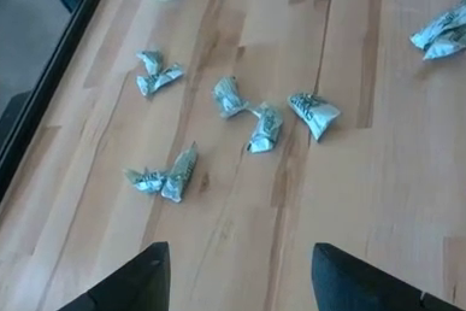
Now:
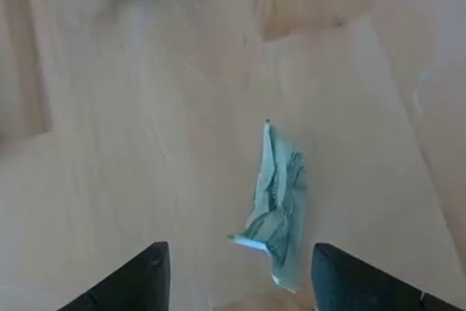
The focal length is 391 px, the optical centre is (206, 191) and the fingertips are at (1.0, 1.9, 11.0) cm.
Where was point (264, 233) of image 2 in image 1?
out of view
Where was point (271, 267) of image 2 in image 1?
out of view
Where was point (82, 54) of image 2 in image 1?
[399, 93]
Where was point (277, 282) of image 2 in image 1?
out of view
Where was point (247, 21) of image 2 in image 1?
out of view
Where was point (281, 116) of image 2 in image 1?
out of view
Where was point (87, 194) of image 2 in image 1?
[382, 161]
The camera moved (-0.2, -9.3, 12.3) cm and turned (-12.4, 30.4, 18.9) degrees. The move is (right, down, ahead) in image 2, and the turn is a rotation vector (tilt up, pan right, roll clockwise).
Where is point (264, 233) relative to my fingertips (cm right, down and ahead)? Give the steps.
Match in image 1: out of view, so can't triangulate
Depth ≈ 12.8 cm
Right of the camera = (x - centre x) · depth / focal length = (264 - 206) · 12.8 / 391 = 1.9 cm
Down from the camera = (y - centre y) · depth / focal length = (233 - 191) · 12.8 / 391 = 1.4 cm
From the fingertips = (right, down, depth) - fingertips = (1.9, 1.4, 12.8) - (1.0, 1.9, 11.0) = (0.9, -0.5, 1.8) cm
Is that point where the fingertips would close? no
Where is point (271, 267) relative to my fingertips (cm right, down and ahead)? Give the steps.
Match in image 1: out of view, so can't triangulate
Depth ≈ 12.9 cm
Right of the camera = (x - centre x) · depth / focal length = (271 - 206) · 12.9 / 391 = 2.1 cm
Down from the camera = (y - centre y) · depth / focal length = (267 - 191) · 12.9 / 391 = 2.5 cm
From the fingertips = (right, down, depth) - fingertips = (2.1, 2.5, 12.9) - (1.0, 1.9, 11.0) = (1.1, 0.6, 1.9) cm
Is that point where the fingertips would close? no
